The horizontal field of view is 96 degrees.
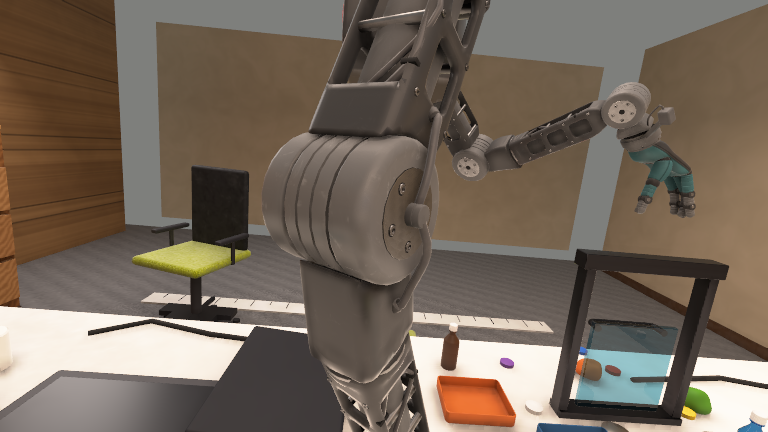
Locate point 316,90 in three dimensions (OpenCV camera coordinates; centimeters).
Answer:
(-98.8, -183.7, 510.8)

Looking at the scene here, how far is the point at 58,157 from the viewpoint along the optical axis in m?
3.488

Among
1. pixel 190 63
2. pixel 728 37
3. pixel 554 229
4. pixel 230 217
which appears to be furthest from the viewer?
pixel 554 229

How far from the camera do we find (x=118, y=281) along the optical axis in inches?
119.45

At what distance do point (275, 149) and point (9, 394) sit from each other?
15.706 ft

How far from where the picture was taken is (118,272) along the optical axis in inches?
126.78

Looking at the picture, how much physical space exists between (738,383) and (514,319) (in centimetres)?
200.5

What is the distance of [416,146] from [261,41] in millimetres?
5625

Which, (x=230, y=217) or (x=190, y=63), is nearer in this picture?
(x=230, y=217)

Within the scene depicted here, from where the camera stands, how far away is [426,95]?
23.3cm

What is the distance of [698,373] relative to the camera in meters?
1.072

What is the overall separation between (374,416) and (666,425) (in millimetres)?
942

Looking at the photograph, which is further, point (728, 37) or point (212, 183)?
point (728, 37)

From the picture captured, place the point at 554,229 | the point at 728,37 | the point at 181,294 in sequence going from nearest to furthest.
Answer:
the point at 181,294 < the point at 728,37 < the point at 554,229

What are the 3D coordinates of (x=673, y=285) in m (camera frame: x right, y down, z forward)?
(2.961, 0.711, 3.569)

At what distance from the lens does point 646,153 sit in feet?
2.205

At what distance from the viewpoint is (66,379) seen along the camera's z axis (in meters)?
0.779

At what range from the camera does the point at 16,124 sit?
3.058 metres

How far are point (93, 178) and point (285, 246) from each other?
4.920 m

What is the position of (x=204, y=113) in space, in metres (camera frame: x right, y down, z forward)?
(-2.643, -1.509, 5.140)

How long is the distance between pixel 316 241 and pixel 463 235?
18.082ft

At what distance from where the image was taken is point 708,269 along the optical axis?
2.513 ft
